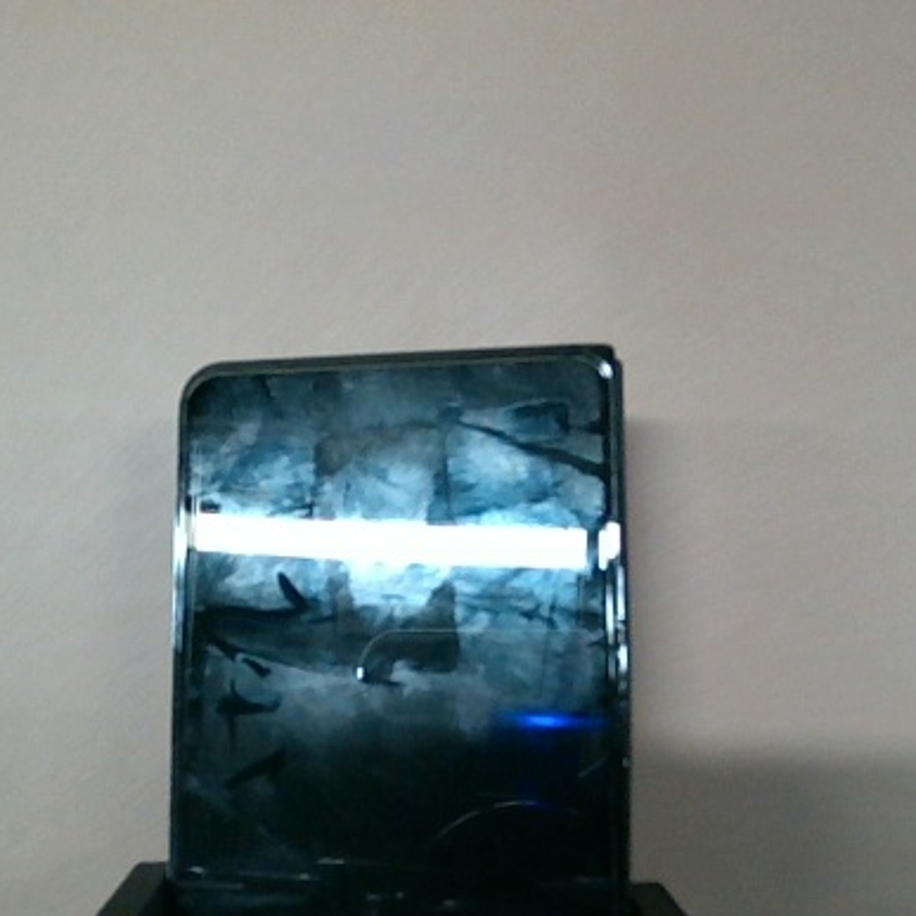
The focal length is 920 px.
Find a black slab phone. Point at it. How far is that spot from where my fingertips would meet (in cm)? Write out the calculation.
Where the fingertips would meet: at (411, 905), depth: about 16.4 cm
Black slab phone: at (401, 720), depth: about 14.0 cm
Forward = object depth - fingertip depth = 14.0 - 16.4 = -2.4 cm
Right of the fingertips: about 0.0 cm
Down from the fingertips: about -3.7 cm
Distance = sqrt(forward^2 + right^2 + down^2) = sqrt((-2.4)^2 + 0.0^2 + (-3.7)^2) = 4.4 cm
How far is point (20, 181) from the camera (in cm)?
18.7
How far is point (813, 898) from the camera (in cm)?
16.4
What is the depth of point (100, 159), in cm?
18.6
